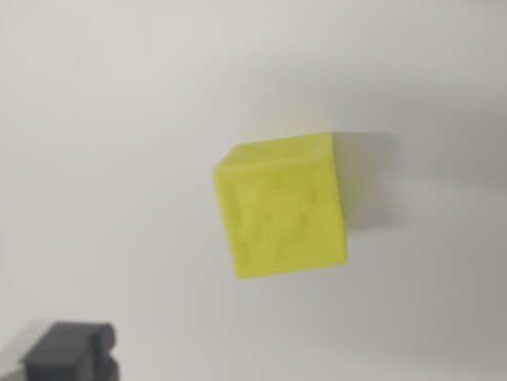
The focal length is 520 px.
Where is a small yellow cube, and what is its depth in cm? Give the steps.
Pixel: (276, 185)
Edge pixels: (221, 214), (339, 197)
Size in the image = sqrt((339 - 221)^2 + (214 - 197)^2) = 119 px
Real size: about 5.3 cm
Depth = focal length * real size / size in the image = 520 * 5.3 / 119 = 23.2 cm
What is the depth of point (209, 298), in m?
0.31
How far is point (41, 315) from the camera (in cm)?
31.8
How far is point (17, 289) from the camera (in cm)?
31.4
